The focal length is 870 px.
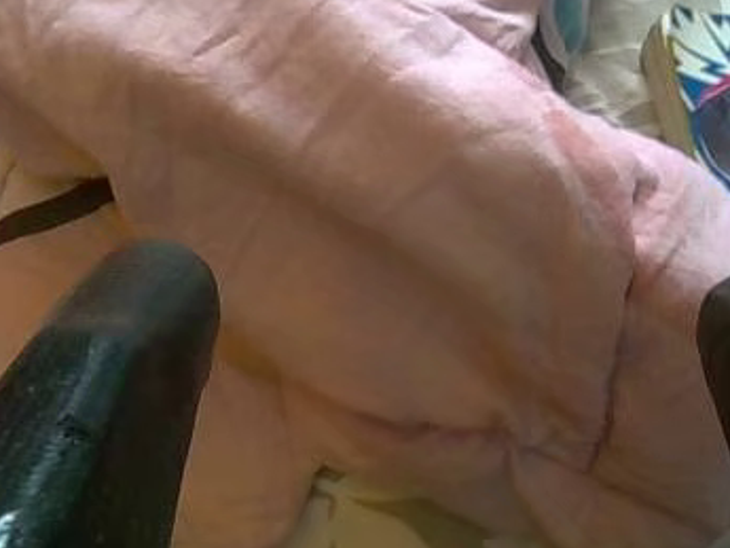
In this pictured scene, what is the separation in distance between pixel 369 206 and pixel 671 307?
0.068m

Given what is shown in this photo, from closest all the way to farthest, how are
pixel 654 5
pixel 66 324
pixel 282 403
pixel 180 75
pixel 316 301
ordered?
pixel 66 324, pixel 180 75, pixel 316 301, pixel 282 403, pixel 654 5

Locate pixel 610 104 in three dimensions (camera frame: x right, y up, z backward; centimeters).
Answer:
(9.0, 6.2, -31.2)

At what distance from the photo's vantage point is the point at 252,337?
21.5cm

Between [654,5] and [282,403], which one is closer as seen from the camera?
[282,403]

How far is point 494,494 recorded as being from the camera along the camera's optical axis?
9.19 inches

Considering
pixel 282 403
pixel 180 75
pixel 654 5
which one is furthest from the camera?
pixel 654 5

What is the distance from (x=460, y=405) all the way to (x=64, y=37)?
122mm

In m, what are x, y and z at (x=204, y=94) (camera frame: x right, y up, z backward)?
(-0.033, 0.037, -0.179)

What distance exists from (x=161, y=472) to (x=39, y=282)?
0.516ft

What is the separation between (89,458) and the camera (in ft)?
0.212

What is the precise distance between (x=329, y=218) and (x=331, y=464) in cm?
8.5

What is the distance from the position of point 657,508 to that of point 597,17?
0.194 metres

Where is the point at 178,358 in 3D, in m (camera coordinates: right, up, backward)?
(-0.019, -0.009, -0.089)

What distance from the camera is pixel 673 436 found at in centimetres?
20.0

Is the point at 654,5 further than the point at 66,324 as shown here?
Yes

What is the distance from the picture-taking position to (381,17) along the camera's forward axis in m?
0.184

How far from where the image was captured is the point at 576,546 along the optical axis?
0.781 ft

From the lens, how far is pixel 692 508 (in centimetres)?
21.8

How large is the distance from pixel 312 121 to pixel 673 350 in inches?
3.61

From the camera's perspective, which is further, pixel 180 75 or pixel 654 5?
pixel 654 5

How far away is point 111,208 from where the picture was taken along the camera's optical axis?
0.759 feet

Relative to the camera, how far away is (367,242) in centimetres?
18.9
